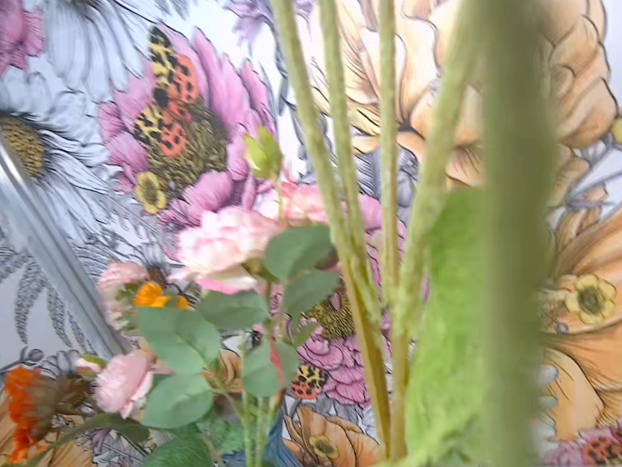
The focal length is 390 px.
Of the spot at column 166, row 204 and the spot at column 267, row 282, the camera is farther from the spot at column 166, row 204.
The camera is separated from the spot at column 141, row 159 by 28 in.
The distance between the lens and the spot at column 186, row 244 is 10 in.
The range from the camera to the spot at column 308, row 365 is 27 in.
Of the spot at column 51, row 156 and the spot at column 283, row 69, the more remote from the camera is the spot at column 51, row 156.
